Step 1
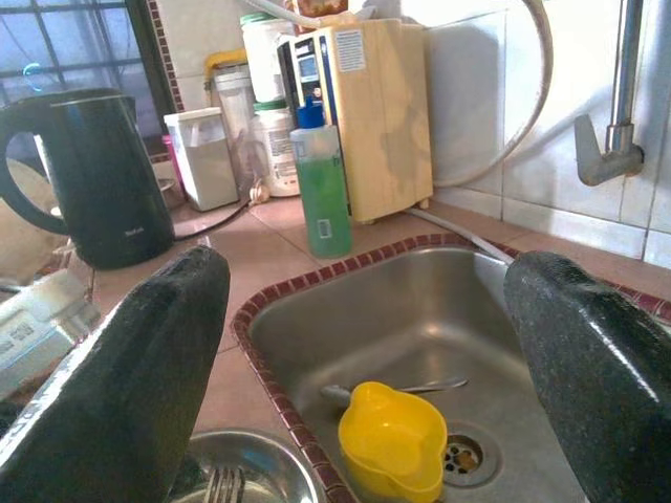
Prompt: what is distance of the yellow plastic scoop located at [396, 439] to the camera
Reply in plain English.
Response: Somewhere near 438 millimeters.

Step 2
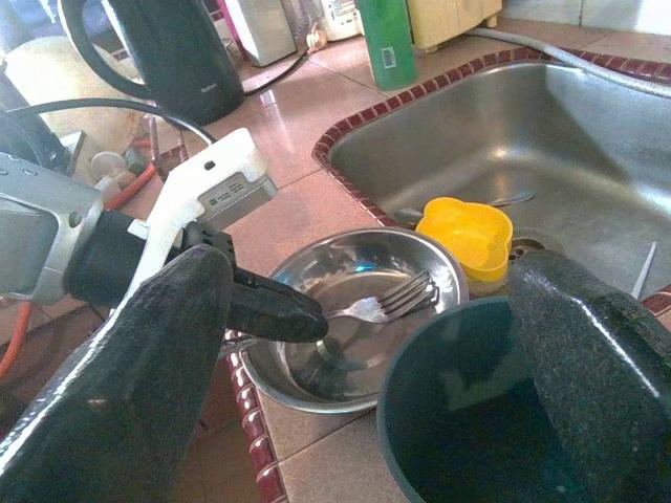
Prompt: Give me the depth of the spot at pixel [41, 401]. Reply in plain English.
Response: Close to 55 millimeters.

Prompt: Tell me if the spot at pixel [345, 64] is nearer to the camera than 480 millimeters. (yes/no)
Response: No

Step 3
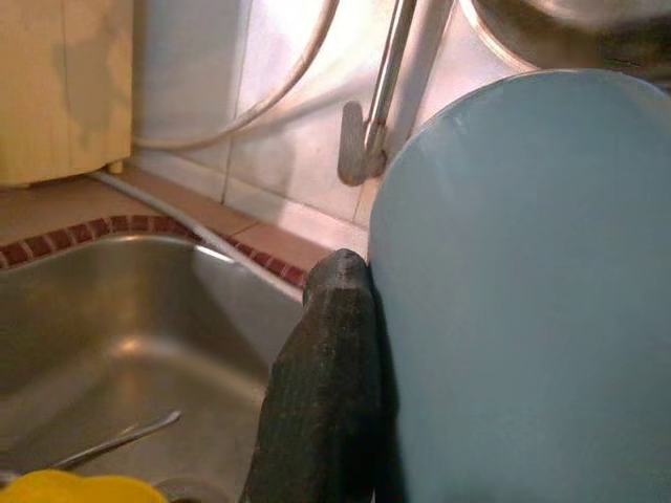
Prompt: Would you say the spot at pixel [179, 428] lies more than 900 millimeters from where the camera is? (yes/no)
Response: No

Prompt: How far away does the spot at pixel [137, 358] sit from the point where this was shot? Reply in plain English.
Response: I'd say 442 millimeters.

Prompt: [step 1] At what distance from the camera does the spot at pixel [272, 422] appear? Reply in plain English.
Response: That's 316 millimeters.

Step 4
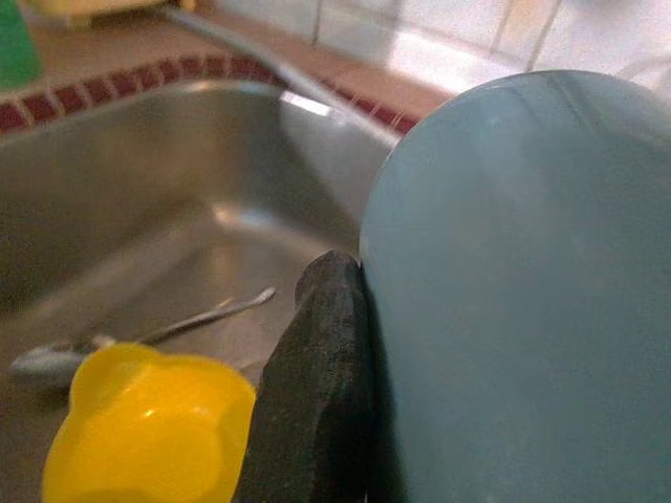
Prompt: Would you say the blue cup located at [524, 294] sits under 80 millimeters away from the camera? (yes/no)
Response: Yes

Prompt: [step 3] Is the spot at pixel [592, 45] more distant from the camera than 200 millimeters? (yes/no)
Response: Yes

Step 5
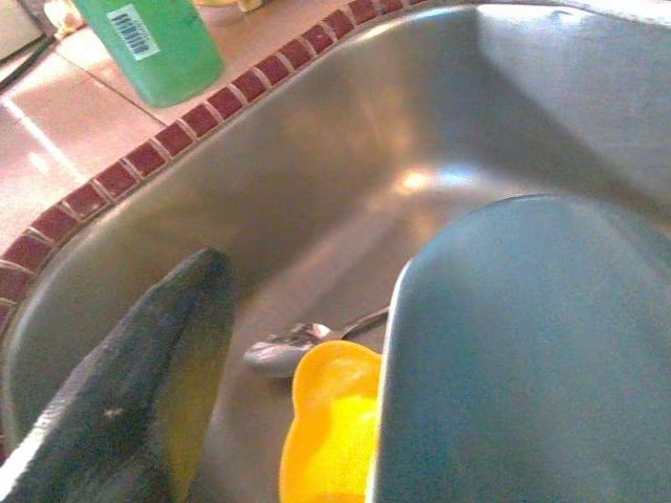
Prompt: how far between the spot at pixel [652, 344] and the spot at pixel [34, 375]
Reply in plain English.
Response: Looks like 229 millimeters.

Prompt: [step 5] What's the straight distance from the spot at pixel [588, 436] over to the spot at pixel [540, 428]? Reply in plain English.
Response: Close to 7 millimeters.

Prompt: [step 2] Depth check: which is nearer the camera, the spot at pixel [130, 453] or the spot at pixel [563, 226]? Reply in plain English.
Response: The spot at pixel [130, 453] is nearer the lens.

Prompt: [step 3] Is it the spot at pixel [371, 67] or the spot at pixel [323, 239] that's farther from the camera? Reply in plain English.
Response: The spot at pixel [323, 239], it's more distant.

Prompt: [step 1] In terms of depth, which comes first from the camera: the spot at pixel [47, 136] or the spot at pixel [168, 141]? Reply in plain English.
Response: The spot at pixel [47, 136] is closer to the camera.

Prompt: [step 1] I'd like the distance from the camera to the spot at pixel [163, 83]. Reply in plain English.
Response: It's roughly 1109 millimeters from the lens.

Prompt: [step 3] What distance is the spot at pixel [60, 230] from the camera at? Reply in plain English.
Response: About 370 millimeters from the camera.

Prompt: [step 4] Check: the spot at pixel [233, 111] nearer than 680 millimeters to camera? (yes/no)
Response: Yes

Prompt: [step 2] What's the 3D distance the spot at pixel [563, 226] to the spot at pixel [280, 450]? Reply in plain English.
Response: roughly 438 millimeters

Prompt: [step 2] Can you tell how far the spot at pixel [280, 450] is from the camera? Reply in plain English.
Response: I'd say 239 millimeters.

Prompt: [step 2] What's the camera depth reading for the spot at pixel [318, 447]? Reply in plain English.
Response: 233 millimeters or so.

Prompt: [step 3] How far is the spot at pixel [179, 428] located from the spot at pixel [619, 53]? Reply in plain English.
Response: It comes to 467 millimeters.

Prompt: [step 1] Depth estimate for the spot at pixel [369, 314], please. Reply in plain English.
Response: About 582 millimeters from the camera.

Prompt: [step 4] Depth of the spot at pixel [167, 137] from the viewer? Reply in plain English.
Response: It's roughly 331 millimeters from the lens.

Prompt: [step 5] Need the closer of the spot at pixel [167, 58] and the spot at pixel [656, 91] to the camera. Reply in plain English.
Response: the spot at pixel [656, 91]

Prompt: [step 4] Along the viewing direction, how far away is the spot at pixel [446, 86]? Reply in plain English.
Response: It's 343 millimeters away.

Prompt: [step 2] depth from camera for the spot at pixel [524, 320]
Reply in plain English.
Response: Close to 89 millimeters.

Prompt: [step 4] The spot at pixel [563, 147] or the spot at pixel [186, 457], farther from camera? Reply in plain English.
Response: the spot at pixel [186, 457]

